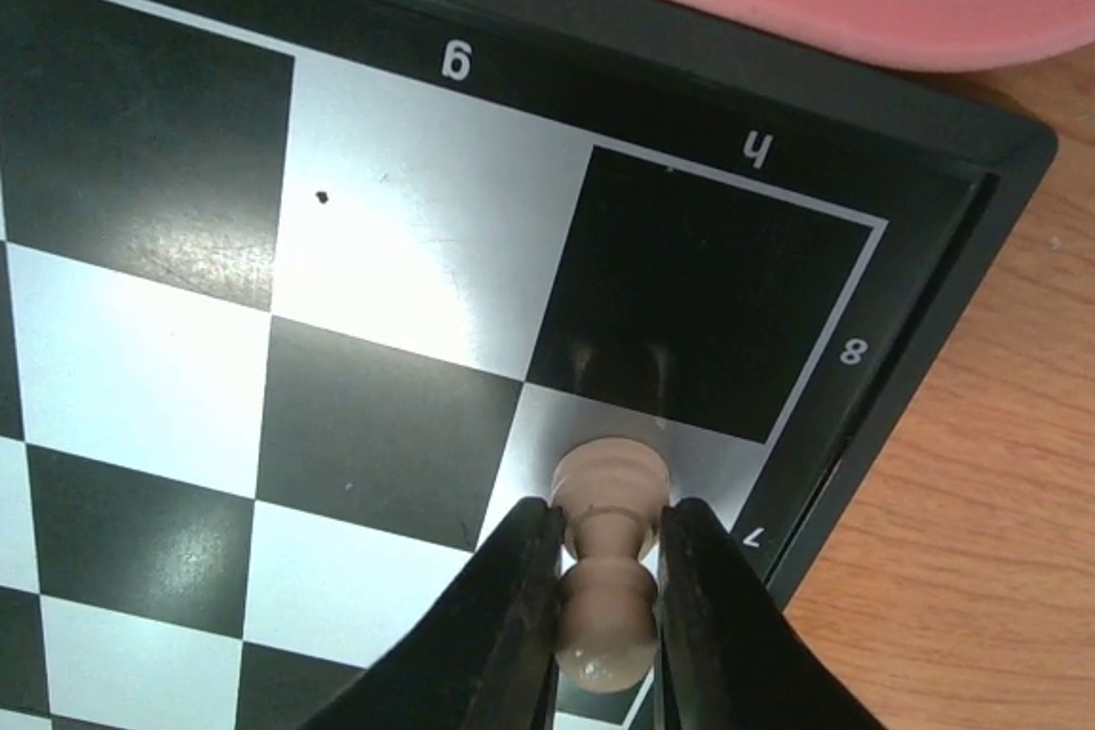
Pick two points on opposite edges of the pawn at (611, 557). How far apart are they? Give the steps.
Real span: about 2.8 cm
Opposite edges: (611, 440), (611, 691)
Span in pixels = 691 - 440 = 251 px
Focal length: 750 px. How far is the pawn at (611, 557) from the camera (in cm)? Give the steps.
Depth = focal length * real span / span in pixels = 750 * 2.8 / 251 = 8.4 cm
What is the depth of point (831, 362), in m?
0.09
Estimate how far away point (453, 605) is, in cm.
6.4
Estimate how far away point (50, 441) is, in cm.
10.1
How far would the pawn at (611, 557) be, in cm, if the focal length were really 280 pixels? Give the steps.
Depth = focal length * real span / span in pixels = 280 * 2.8 / 251 = 3.1 cm
